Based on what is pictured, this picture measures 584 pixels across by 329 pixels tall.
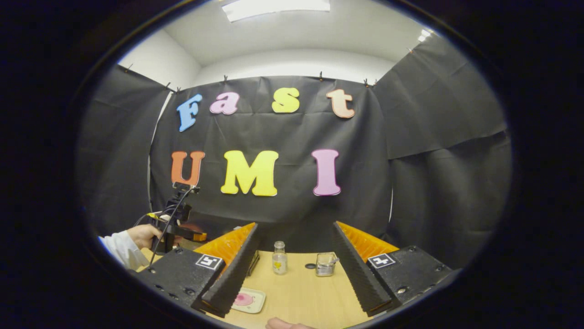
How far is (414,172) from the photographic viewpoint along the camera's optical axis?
0.541m

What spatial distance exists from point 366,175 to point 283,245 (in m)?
0.622

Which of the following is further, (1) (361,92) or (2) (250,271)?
(1) (361,92)

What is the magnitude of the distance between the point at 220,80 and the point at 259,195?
1.117 m

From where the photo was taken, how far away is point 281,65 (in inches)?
47.03

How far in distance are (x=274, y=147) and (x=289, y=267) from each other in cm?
72.8

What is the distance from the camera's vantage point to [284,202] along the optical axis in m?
0.783

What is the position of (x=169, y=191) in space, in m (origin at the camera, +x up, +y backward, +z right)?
(-0.194, -0.767, -0.890)

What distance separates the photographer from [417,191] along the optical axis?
0.507 metres

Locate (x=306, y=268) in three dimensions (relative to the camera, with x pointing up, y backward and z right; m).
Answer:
(-0.521, -0.518, 0.062)

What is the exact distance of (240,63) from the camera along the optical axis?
1.251m

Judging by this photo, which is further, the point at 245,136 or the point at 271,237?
the point at 245,136

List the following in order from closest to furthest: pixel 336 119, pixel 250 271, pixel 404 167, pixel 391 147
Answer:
1. pixel 250 271
2. pixel 404 167
3. pixel 391 147
4. pixel 336 119

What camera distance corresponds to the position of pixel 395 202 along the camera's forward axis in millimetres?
666

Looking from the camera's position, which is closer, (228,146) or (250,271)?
(250,271)

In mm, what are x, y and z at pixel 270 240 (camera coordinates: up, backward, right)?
(-470, -744, -132)

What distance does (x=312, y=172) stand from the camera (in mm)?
805

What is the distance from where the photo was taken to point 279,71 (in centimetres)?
113.3

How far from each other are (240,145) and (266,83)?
0.580m

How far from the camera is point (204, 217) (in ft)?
2.443

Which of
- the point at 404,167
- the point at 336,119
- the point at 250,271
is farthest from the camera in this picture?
the point at 336,119

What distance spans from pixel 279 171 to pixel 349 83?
3.097 feet

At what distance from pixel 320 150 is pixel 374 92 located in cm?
74.6
